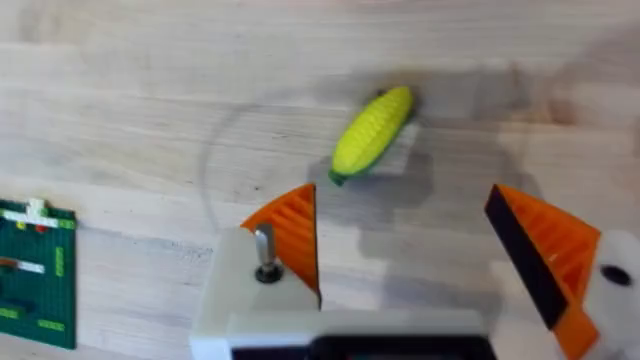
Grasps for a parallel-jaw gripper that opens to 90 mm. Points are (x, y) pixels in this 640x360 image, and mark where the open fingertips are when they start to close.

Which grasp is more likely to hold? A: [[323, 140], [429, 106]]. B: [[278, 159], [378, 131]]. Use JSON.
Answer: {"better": "A", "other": "finger_hits_object"}

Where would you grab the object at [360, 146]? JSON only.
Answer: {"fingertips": [[342, 116], [397, 156]]}

